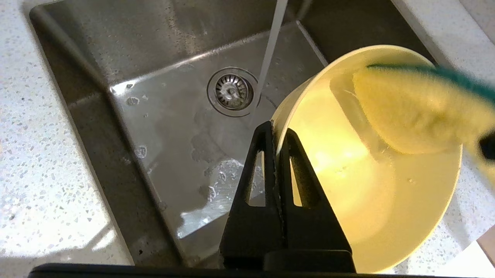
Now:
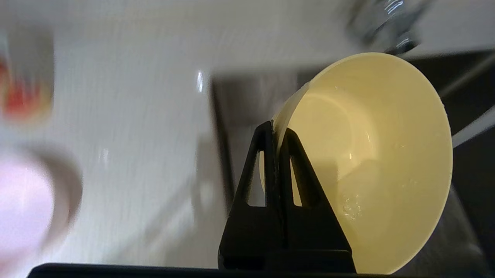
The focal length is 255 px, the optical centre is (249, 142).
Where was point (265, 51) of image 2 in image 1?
out of view
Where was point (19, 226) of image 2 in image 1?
out of view
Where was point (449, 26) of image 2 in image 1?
out of view
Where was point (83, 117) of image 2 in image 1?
out of view
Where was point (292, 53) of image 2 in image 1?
out of view
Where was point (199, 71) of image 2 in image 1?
out of view
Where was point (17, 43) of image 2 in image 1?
out of view
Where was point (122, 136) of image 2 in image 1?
out of view
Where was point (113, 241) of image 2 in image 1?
out of view
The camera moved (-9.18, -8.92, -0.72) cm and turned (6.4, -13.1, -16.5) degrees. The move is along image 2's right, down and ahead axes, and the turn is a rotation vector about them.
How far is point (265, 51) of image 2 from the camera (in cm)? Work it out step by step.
In image 1: out of view, so can't triangulate
Depth by eye ≈ 39.3 cm
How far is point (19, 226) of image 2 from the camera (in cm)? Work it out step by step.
In image 1: out of view, so can't triangulate
Depth by eye ≈ 27.9 cm
